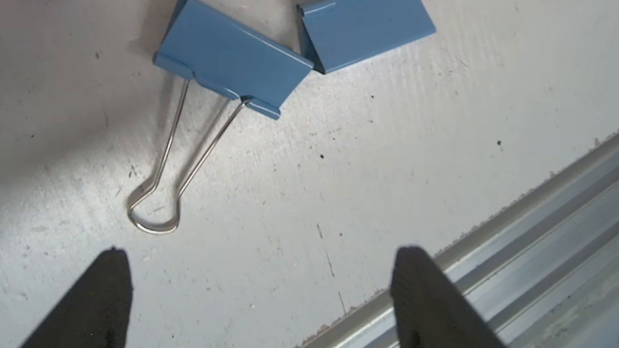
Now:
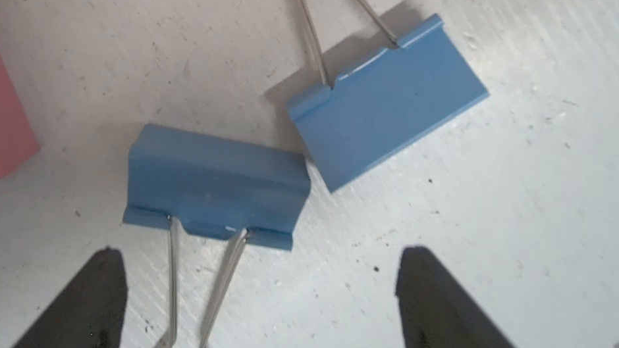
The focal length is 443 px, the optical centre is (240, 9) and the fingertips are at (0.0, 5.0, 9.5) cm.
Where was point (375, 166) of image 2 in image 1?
[342, 73]
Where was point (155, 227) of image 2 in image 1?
[178, 76]
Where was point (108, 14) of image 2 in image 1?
out of view
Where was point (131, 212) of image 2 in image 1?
[159, 57]
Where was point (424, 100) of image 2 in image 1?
[392, 28]
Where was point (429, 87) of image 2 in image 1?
[396, 19]
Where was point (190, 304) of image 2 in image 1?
[174, 158]
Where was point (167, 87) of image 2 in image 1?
out of view
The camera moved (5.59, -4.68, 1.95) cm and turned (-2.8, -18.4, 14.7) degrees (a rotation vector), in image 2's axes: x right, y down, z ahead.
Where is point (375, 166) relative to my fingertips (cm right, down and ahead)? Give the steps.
Match in image 1: (342, 73)
Lens distortion: small
Corrected for the turn = (342, 73) rotated by (2.8, 18.4, -14.7) degrees = (520, 7)
Disparity in y = 7 - 166 = -159 px
Pixels from centre = 7 - 9 = -2 px
Depth = (focal length * move down - pixels from centre * move ahead) / disparity = (443 * (-4.68) - (-2) * 1.95) / (-159) = (-2073.24 - (-3.9)) / (-159) = -2069.34 / (-159) = 13.0 cm
Right of the camera ~ 3.9 cm
Down from the camera ~ 4.3 cm
From the fingertips = (right, down, depth) - fingertips = (3.9, 4.3, 13.0) - (0.0, 5.0, 9.5) = (3.9, -0.7, 3.5) cm
Between the fingers? no
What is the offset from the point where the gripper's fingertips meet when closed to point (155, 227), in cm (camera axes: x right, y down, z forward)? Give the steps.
Match in image 1: (178, 76)
Lens distortion: small
Corrected for the turn = (178, 76) rotated by (2.8, 18.4, -14.7) degrees = (337, 50)
Disparity in x = 337 - 155 = 182 px
Pixels from centre = 337 - 240 = 97 px
Depth = (focal length * move right - pixels from centre * move ahead) / disparity = (443 * 5.59 - 97 * 1.95) / 182 = (2476.37 - 189.15) / 182 = 2287.22 / 182 = 12.6 cm
Right of the camera ~ -2.4 cm
Down from the camera ~ 5.8 cm
From the fingertips = (right, down, depth) - fingertips = (-2.4, 5.8, 12.6) - (0.0, 5.0, 9.5) = (-2.4, 0.8, 3.1) cm
Between the fingers? no
